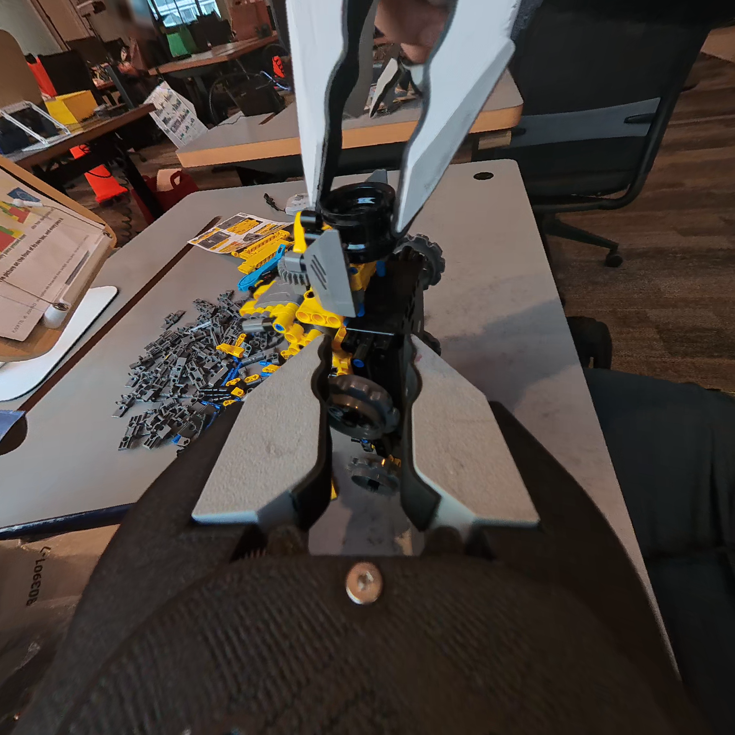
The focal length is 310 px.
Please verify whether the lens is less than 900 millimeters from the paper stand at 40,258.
yep
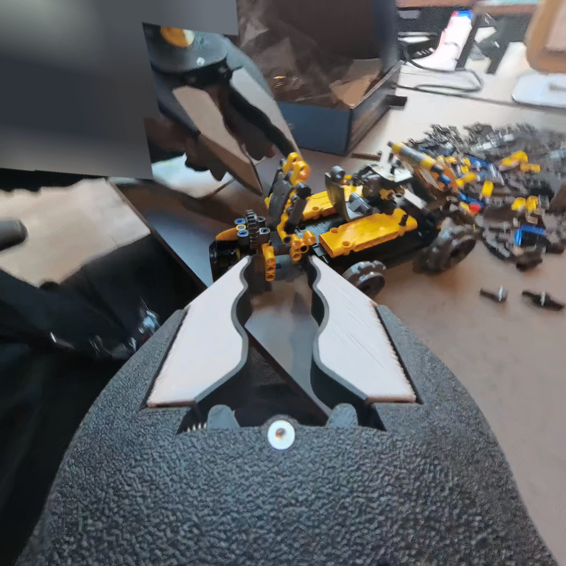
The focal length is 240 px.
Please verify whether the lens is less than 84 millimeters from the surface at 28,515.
nope
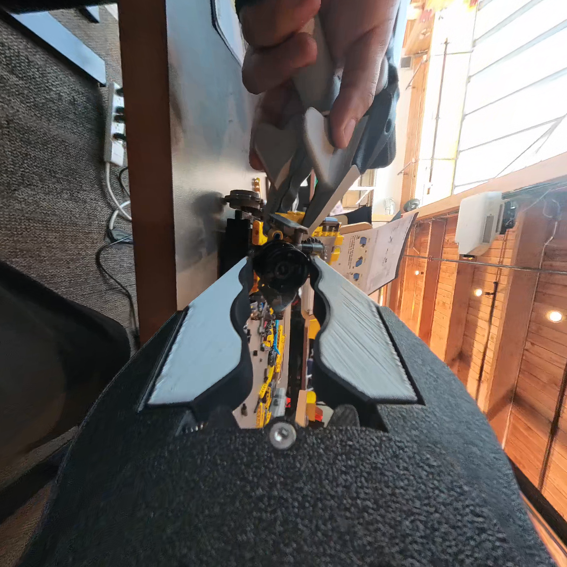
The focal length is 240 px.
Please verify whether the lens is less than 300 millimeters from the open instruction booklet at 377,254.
nope
